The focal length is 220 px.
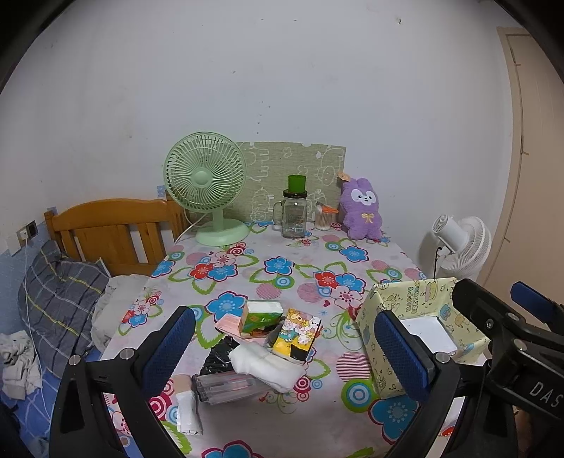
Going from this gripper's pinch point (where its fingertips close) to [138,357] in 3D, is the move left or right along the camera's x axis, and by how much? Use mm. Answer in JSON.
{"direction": "left", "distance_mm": 55}

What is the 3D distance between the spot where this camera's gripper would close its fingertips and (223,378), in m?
0.166

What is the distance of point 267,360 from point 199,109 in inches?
29.07

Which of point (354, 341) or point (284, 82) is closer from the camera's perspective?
point (354, 341)

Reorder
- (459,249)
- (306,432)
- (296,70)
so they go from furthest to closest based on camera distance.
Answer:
1. (459,249)
2. (296,70)
3. (306,432)

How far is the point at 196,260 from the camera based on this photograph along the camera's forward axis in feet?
1.766

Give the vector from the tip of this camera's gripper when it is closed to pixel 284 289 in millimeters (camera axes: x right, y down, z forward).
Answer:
(0, 56, 323)

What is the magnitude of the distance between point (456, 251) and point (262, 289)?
0.788m

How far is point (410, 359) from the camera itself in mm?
64

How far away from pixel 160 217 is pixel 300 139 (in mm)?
573

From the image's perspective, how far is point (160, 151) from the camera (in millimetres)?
631

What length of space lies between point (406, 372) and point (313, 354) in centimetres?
27.2

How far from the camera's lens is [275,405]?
0.231m

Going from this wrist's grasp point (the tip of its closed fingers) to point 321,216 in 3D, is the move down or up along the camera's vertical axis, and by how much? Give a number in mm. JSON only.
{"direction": "up", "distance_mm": 132}

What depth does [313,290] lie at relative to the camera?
0.448m

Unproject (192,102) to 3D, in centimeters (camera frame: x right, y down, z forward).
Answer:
(-30.8, -48.6, 56.6)

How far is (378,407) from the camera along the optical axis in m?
0.216

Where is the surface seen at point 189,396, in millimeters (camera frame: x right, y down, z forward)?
(-122, 194, 212)

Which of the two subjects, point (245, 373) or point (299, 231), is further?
point (299, 231)

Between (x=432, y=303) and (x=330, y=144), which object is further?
(x=330, y=144)

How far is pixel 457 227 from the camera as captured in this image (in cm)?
65.4

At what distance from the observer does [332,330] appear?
0.353 m

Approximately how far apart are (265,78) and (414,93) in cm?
57.0

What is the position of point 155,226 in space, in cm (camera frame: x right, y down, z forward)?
(-49.6, -7.5, 73.0)

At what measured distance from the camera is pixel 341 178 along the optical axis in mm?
706

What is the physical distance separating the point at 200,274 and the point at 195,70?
0.672 meters

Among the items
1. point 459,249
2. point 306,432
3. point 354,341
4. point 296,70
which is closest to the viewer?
point 306,432
